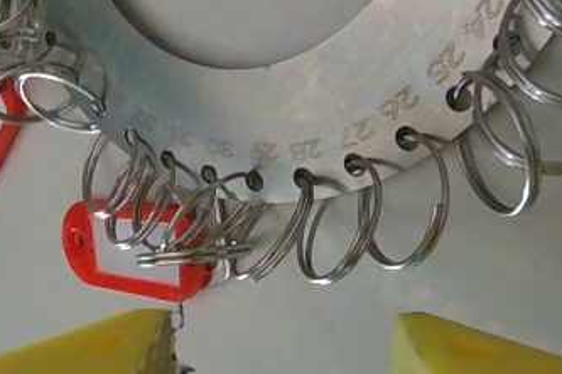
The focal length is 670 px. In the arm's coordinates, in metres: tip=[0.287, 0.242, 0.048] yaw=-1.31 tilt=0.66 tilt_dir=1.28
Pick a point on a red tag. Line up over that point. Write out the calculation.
Red tag: pixel (110, 272)
Spot straight below the gripper: (381, 267)
Offset right in the picture: about -0.073 m
Offset up in the picture: about -0.018 m
Picture right, in the arm's axes = (cos(yaw), sin(yaw)) = (cos(-1.31), sin(-1.31)) = (0.258, -0.966)
Picture up, in the arm's axes = (-sin(yaw), cos(yaw)) = (0.966, 0.258)
Move = offset right * picture right + offset up * picture up = -0.073 * (0.258, -0.966) + (-0.018) * (0.966, 0.258) = (-0.036, 0.066) m
Goal = tip + move = (0.287, 0.242) + (-0.036, 0.066) = (0.251, 0.308) m
Distance to move = sqrt((-0.036)^2 + 0.066^2) = 0.075 m
Lined up before moving (within 0.02 m)? 0.075 >= 0.02, so no
